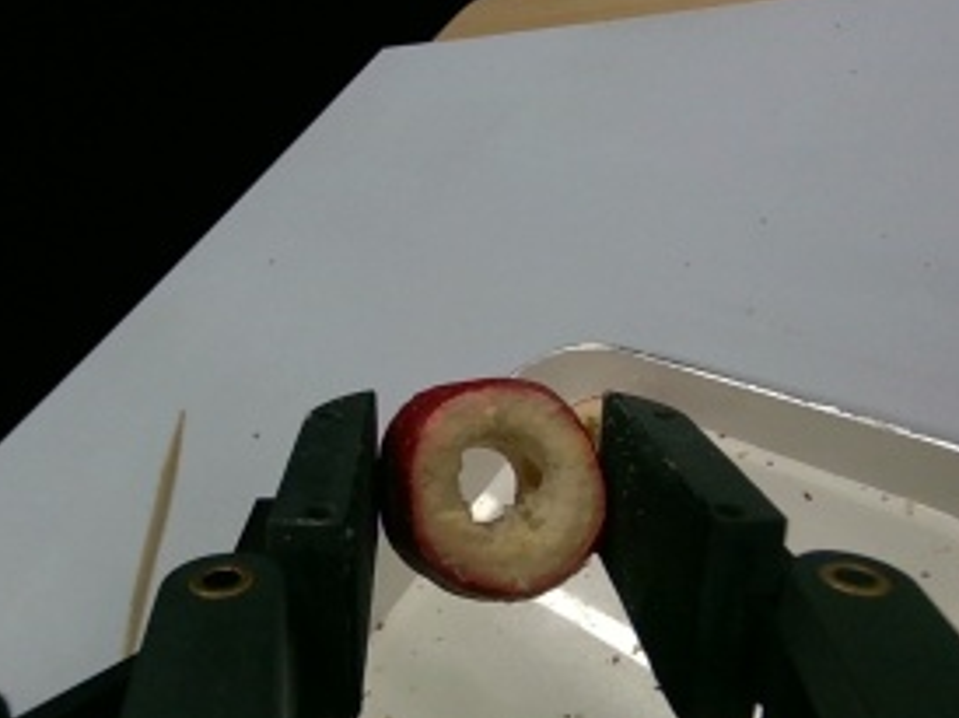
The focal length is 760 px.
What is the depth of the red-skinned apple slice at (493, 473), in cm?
8.1
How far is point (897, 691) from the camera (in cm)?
5.5
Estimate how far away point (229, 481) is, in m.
0.32
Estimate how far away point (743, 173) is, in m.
0.28
